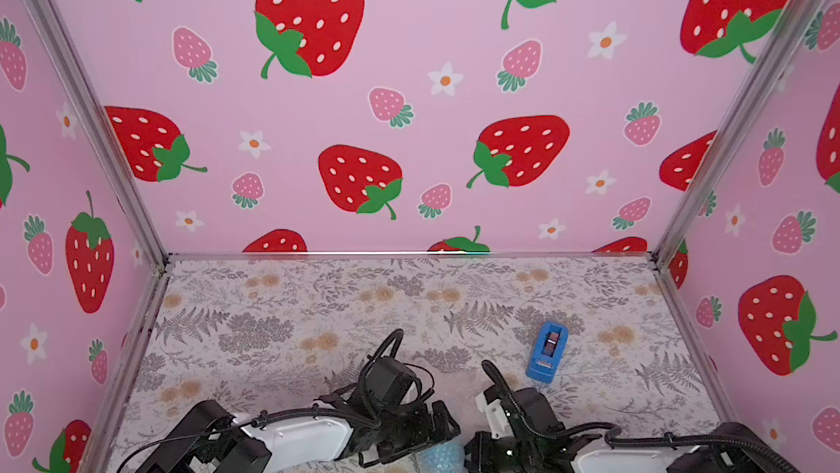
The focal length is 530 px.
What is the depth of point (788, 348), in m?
0.888
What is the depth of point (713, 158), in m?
1.052
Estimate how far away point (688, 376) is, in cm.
103.3
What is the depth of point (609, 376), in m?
1.034
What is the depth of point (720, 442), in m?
0.530
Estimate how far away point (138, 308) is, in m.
1.202
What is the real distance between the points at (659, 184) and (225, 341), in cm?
97.6
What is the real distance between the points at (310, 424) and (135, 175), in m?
0.774
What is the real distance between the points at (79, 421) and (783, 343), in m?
1.240
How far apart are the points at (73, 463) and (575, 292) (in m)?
1.055
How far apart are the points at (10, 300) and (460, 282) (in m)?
0.834
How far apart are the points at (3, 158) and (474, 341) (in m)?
0.858
